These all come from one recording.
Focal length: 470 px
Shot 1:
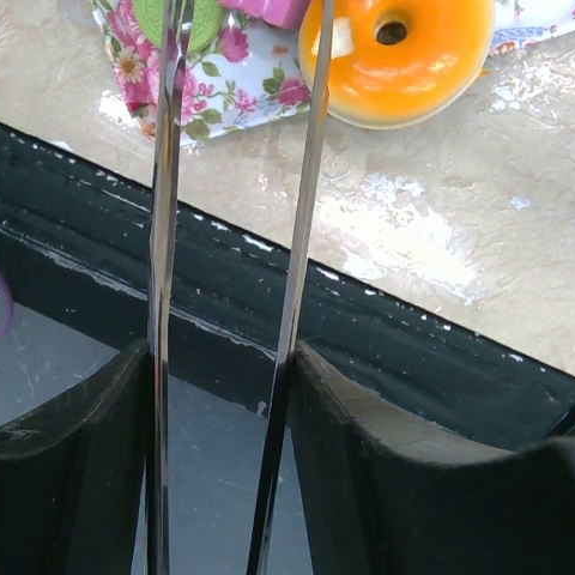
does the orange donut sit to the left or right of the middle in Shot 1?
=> Right.
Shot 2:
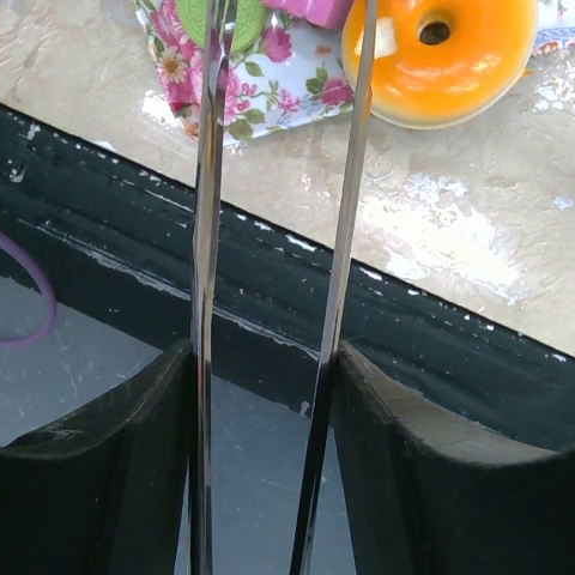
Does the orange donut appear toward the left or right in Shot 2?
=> Right.
